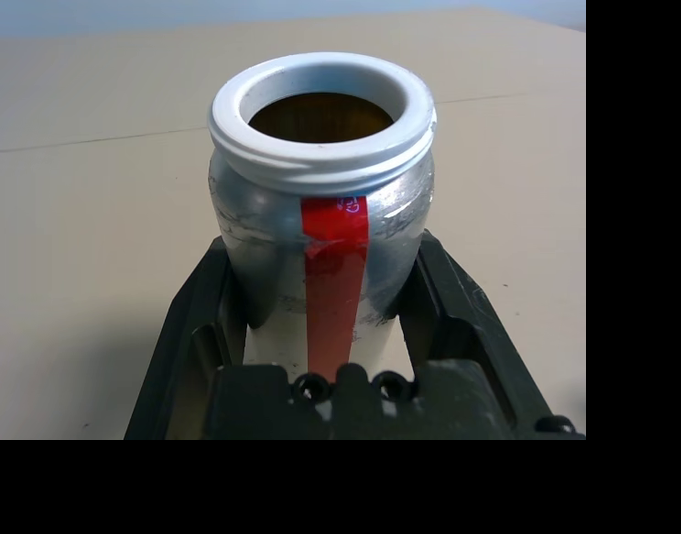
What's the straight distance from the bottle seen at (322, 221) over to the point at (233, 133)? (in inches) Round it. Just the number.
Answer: 1
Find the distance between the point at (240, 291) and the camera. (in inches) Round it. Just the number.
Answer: 4
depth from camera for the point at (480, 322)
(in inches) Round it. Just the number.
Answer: 3
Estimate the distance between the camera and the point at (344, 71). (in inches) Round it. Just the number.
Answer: 3
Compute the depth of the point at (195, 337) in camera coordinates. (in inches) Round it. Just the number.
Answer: 3
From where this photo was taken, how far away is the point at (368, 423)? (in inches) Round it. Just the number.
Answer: 2
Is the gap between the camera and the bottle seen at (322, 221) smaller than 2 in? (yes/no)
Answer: no
